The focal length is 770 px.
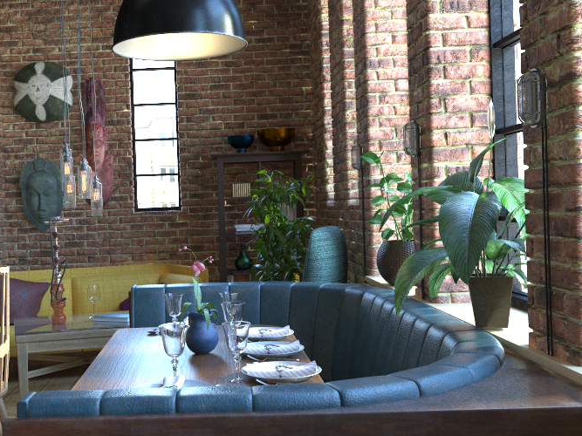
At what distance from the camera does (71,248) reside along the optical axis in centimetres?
650

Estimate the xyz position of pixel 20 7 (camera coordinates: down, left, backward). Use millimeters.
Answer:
(-1832, 2339, -6420)

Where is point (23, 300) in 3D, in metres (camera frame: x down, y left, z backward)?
(0.64, 2.05, -5.70)

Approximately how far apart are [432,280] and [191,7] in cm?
128

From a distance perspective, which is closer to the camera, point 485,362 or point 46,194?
point 485,362

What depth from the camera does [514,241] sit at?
2428 mm

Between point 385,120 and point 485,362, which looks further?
point 385,120

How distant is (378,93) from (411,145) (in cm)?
116

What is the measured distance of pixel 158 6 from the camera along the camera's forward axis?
271 cm

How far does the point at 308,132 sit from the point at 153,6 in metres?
4.03

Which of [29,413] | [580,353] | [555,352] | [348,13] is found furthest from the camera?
[348,13]

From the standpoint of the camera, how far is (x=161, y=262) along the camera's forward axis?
658 cm

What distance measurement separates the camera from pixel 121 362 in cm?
287

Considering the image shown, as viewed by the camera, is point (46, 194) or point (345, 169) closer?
point (345, 169)

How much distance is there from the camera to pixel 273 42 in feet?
21.8

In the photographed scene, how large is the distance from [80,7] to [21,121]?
112 centimetres

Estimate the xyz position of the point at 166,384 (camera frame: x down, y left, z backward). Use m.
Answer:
(0.52, 0.39, -2.39)

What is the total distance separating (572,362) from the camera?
6.62 ft

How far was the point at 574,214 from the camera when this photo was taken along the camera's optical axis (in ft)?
6.53

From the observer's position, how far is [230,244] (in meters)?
6.64

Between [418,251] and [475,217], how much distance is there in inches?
10.6

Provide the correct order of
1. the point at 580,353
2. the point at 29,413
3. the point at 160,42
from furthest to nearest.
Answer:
the point at 160,42 → the point at 580,353 → the point at 29,413

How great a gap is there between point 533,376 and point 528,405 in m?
0.29
